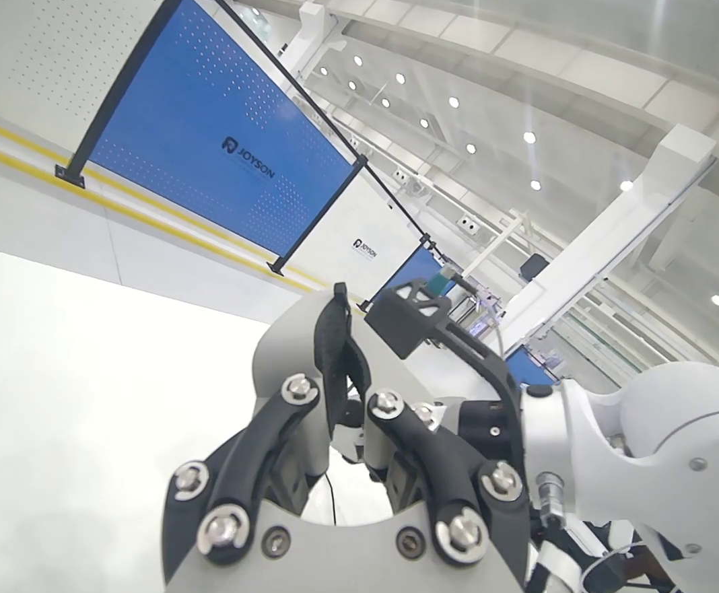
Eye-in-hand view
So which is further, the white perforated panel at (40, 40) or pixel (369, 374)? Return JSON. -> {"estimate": "white perforated panel at (40, 40)"}
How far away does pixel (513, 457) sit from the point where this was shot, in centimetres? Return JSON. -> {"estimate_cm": 17.8}
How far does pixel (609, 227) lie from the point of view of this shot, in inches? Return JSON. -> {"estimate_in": 189.1}
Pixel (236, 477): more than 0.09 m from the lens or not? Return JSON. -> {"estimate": false}
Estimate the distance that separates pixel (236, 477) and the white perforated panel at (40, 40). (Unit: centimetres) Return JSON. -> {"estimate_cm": 189.9}
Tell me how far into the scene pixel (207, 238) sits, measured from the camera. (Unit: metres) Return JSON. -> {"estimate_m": 2.228}
